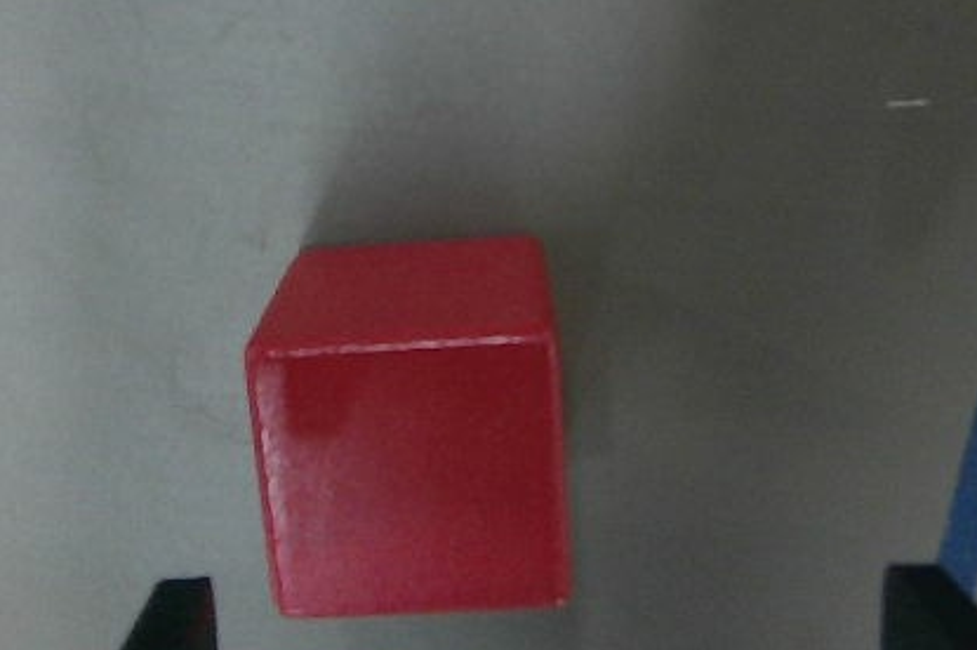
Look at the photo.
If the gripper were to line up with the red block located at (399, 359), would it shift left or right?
left

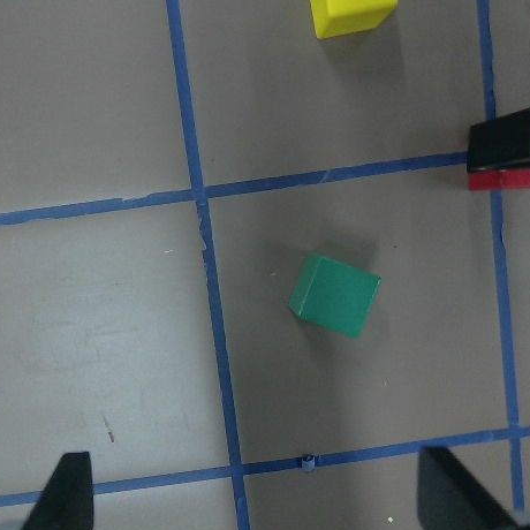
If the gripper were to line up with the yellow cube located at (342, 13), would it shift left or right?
right

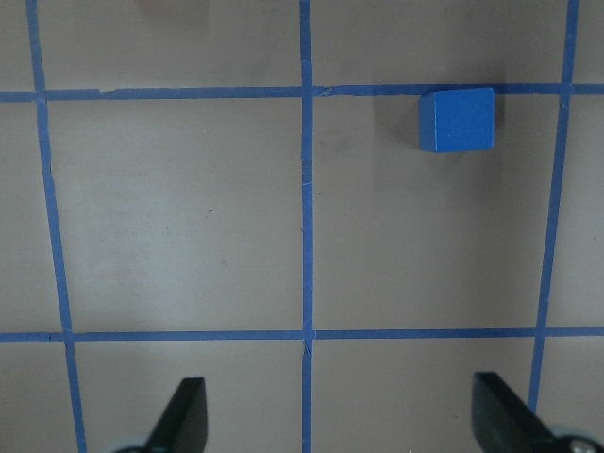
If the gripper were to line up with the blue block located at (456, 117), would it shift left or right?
right

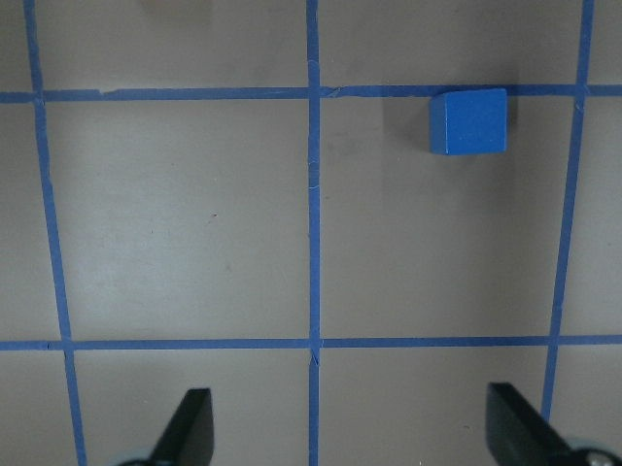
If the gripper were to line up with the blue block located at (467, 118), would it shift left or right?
right

